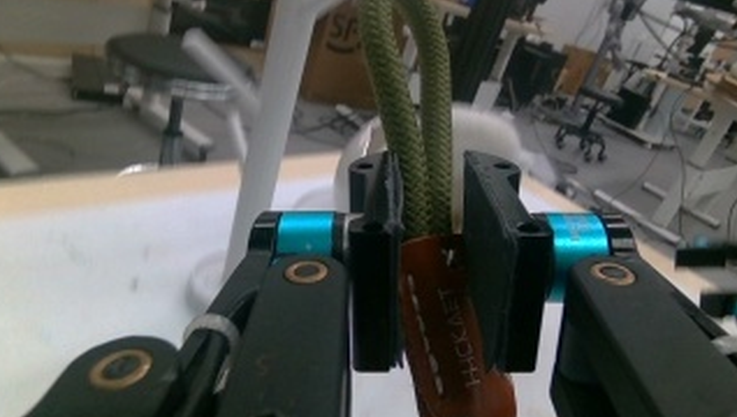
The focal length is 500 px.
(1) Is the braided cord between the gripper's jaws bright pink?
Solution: No, the braided cord is green.
(2) How far from the camera would you say the brown leather tag seen at (x=450, y=344) is? Tell me briefly.
Solution: I'd say 9.8 centimeters.
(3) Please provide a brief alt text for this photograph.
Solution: A black robotic gripper with turquoise accents is positioned around a green braided cord with a brown leather piece.
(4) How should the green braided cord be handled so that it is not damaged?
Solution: Grip it gently, without sharp edges.
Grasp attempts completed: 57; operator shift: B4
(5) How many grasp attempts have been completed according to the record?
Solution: 57 grasp attempts
